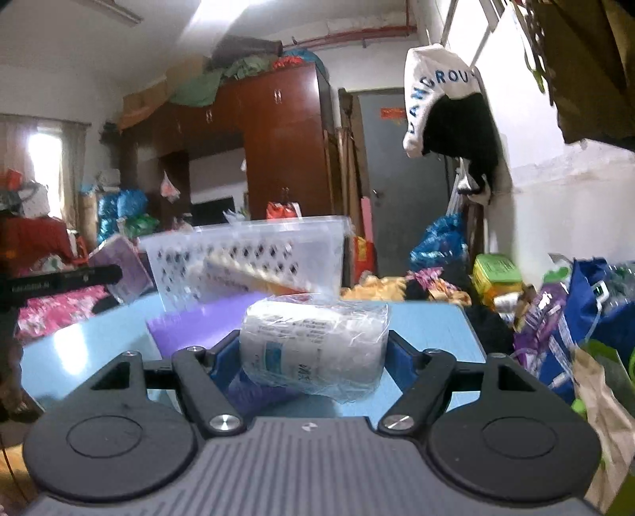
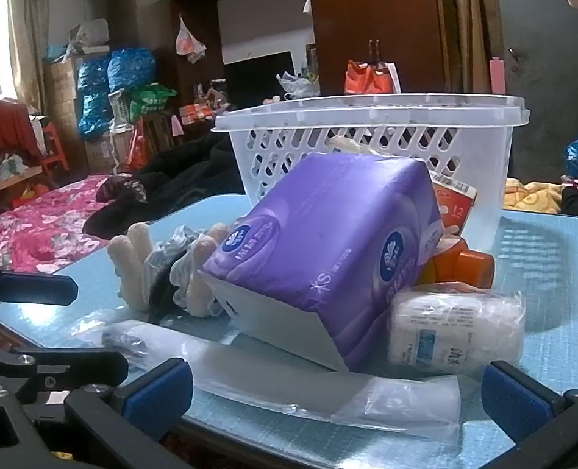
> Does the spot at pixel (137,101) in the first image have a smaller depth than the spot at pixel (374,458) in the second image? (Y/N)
N
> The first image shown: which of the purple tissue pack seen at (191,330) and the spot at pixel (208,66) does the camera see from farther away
spot at pixel (208,66)
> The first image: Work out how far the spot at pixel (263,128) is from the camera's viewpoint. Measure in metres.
2.49
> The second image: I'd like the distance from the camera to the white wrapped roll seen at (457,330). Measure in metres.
0.21
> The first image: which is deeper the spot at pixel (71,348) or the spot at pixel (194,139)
spot at pixel (194,139)
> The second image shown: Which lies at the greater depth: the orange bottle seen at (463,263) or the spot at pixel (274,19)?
spot at pixel (274,19)
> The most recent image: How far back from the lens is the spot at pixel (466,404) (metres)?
0.20
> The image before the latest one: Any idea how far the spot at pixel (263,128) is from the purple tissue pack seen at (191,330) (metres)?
2.68
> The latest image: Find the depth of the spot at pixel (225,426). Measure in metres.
0.22
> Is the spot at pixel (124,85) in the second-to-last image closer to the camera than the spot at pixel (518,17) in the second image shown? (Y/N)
N
